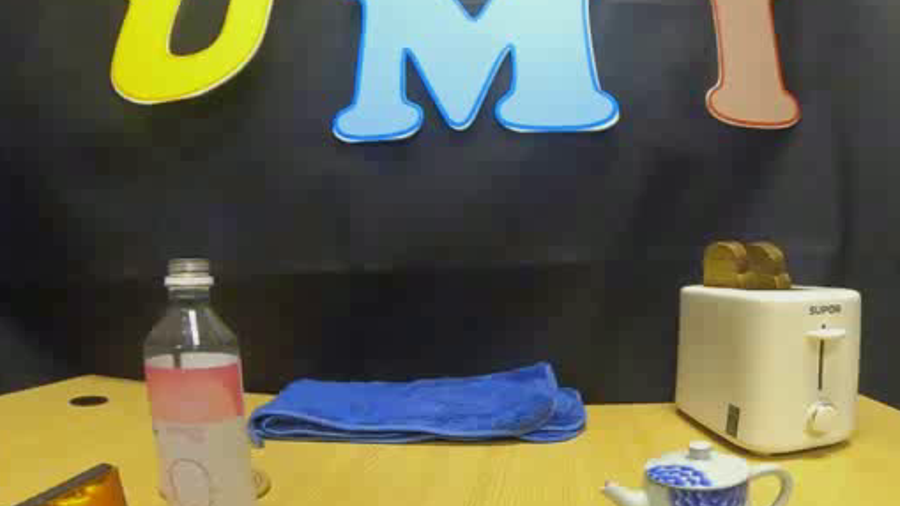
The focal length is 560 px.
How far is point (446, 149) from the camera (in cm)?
66.7
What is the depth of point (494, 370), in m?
0.698
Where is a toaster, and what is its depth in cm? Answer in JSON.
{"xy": [768, 363], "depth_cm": 44.6}
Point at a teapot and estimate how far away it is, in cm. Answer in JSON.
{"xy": [695, 499], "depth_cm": 25.5}
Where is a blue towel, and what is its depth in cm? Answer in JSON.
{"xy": [418, 406], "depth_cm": 58.0}
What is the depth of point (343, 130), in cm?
66.1
